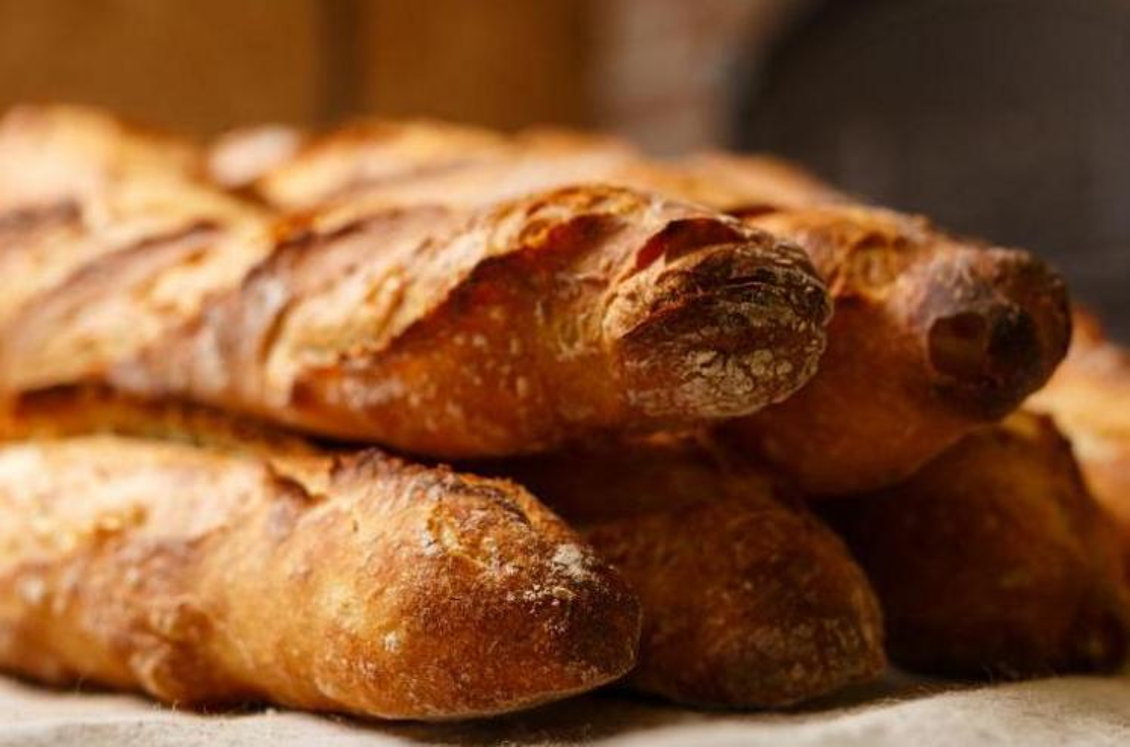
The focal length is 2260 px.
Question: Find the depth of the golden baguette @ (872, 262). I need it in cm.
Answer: Depth: 57.6 cm.

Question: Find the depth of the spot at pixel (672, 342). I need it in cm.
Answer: Depth: 51.1 cm.

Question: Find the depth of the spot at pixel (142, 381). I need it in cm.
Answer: Depth: 64.5 cm.

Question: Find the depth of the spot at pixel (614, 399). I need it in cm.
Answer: Depth: 53.0 cm.

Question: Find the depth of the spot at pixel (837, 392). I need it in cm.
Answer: Depth: 56.3 cm.

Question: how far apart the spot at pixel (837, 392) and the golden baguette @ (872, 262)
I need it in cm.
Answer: ~3.7 cm

